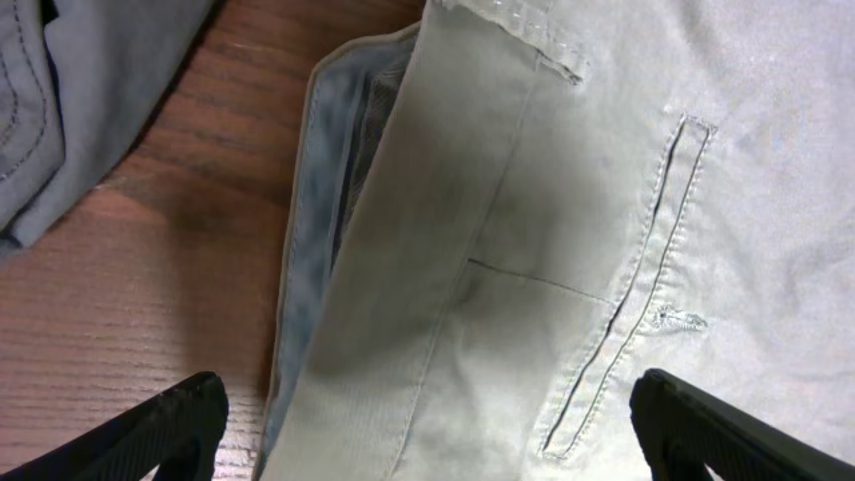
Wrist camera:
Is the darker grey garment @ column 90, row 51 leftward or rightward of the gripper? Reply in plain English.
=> Going by the photo, left.
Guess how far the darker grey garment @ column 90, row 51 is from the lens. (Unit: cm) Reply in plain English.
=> 11.8 cm or so.
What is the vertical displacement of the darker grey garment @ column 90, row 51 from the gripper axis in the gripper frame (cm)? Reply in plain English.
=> Target offset 6.7 cm up.
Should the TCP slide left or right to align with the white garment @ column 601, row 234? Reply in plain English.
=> From what I can see, right.
